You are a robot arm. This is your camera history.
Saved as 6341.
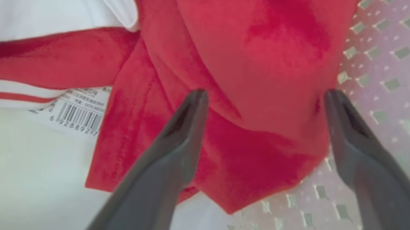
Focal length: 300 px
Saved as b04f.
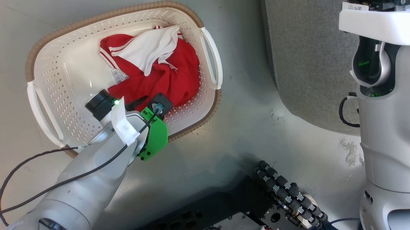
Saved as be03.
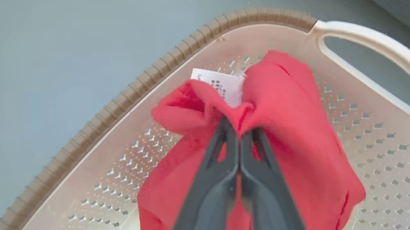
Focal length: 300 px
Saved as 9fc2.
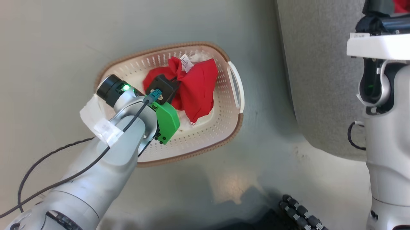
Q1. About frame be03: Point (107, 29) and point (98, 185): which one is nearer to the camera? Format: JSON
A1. {"answer": "point (98, 185)"}

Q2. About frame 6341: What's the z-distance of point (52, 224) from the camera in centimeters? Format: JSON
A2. {"answer_cm": 18.2}

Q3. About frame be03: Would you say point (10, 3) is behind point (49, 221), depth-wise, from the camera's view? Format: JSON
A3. {"answer": true}

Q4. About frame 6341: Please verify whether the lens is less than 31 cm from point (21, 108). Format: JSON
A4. {"answer": true}

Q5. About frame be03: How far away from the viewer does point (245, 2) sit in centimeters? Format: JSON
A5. {"answer_cm": 39.3}

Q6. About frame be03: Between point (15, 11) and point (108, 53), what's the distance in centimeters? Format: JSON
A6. {"answer_cm": 13.1}

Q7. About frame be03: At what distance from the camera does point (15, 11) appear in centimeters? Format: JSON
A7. {"answer_cm": 37.6}

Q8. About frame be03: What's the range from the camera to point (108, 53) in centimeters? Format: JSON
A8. {"answer_cm": 36.6}

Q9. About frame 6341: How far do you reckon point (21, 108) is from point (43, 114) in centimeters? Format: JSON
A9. {"answer_cm": 1.0}

